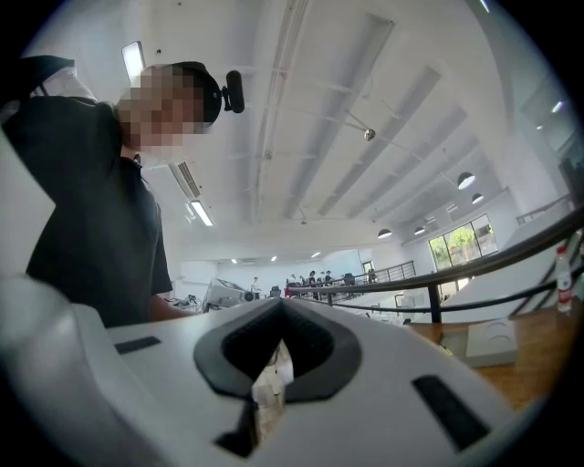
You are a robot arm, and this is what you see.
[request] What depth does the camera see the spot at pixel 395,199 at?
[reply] around 4.68m
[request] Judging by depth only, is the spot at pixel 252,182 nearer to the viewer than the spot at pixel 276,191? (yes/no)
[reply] yes
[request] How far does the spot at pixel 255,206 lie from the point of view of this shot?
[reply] around 4.23m
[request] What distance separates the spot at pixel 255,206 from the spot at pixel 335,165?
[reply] around 2.65m
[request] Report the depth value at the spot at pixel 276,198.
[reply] around 4.32m
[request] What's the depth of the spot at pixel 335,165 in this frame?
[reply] around 3.43m
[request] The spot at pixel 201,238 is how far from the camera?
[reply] around 4.71m
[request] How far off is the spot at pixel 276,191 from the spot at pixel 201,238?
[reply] around 3.26m
